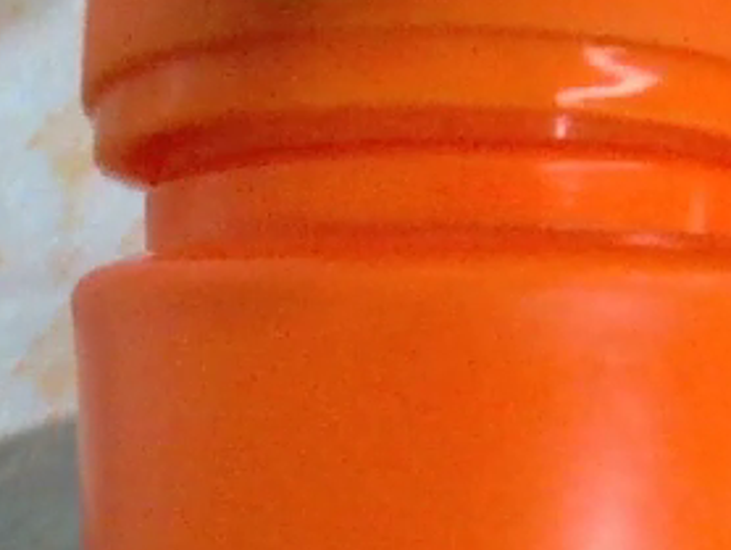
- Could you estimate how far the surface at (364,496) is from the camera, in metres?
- Depth: 0.052 metres.
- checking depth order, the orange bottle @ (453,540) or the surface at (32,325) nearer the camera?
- Looks like the orange bottle @ (453,540).
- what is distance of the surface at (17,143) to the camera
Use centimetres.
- Close to 54.0 centimetres.
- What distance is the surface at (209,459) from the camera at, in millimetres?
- 55 millimetres from the camera.
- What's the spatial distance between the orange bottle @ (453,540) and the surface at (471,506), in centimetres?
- Approximately 0.2 centimetres.
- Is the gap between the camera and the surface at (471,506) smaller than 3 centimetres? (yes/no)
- No.
